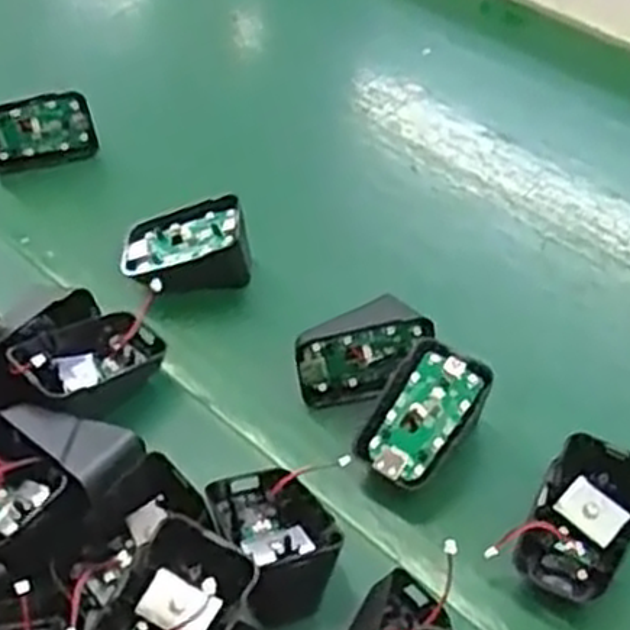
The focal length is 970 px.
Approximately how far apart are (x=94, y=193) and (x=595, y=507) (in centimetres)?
38.4

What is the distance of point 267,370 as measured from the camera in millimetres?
521

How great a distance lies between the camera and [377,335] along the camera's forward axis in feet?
1.582

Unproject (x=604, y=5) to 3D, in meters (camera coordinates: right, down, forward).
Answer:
(0.213, -0.228, 0.720)

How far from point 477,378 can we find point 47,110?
0.334 meters

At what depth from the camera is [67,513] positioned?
1.378ft

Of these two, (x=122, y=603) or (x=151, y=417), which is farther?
(x=151, y=417)

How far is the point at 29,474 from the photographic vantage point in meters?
0.444

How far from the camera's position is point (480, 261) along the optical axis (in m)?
0.558

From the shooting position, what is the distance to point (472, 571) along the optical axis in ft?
1.428

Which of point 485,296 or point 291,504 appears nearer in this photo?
point 291,504

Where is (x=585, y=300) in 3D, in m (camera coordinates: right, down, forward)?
(0.150, -0.008, 0.534)

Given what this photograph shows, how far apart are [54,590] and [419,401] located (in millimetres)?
183

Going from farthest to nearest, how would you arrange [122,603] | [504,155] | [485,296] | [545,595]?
[504,155]
[485,296]
[545,595]
[122,603]

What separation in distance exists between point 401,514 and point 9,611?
0.180 meters

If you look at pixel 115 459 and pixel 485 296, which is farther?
pixel 485 296

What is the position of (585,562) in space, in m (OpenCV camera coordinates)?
(0.118, 0.108, 0.414)

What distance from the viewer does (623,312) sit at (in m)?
0.527

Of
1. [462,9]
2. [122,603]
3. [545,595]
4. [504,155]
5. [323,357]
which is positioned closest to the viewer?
[122,603]

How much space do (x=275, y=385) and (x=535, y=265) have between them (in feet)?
0.542

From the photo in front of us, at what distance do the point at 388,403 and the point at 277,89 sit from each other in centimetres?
68.2

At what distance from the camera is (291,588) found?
1.281 feet

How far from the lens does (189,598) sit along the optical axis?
0.377m
